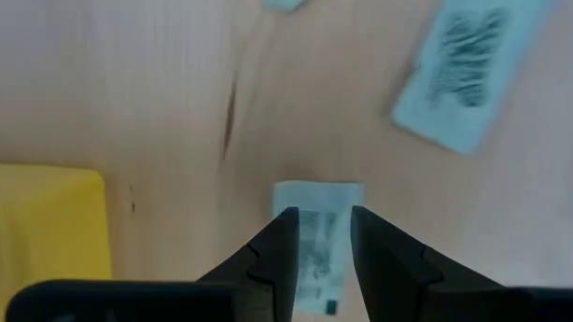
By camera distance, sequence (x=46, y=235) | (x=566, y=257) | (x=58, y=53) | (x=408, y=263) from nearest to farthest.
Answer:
(x=408, y=263) → (x=46, y=235) → (x=58, y=53) → (x=566, y=257)

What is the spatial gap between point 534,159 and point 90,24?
173 mm

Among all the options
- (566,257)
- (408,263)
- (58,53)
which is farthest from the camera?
(566,257)

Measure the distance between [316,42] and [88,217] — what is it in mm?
101

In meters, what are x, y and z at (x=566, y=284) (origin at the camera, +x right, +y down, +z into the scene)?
(0.126, 0.055, 0.133)

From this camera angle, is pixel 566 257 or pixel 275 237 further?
pixel 566 257

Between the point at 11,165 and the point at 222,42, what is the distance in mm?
90

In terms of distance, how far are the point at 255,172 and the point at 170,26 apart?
0.194 ft

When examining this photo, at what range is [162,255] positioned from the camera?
12.4 cm

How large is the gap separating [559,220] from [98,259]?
7.37 inches

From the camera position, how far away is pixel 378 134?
0.115 meters

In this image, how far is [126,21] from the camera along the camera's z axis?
0.340 ft

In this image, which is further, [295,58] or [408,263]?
[295,58]

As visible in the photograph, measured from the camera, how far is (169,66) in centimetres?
10.7

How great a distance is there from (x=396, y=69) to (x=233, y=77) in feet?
0.193

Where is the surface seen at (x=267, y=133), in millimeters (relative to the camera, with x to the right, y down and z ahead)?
(-7, -10, 114)

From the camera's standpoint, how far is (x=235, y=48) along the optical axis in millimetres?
107

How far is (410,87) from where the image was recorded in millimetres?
111

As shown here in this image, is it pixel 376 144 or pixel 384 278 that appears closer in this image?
pixel 384 278

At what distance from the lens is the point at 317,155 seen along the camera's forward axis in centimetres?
11.6

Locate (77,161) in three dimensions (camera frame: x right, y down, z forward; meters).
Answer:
(-0.078, 0.000, 0.113)

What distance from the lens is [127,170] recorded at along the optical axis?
4.53 inches

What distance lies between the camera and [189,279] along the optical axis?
126 mm
